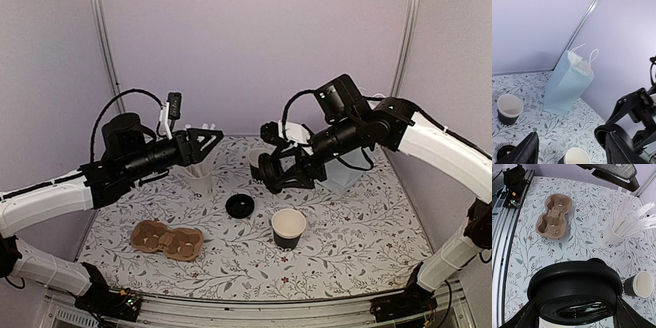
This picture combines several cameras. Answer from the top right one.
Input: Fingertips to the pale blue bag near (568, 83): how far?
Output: 0.387 meters.
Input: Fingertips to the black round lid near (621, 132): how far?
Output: 0.119 meters.
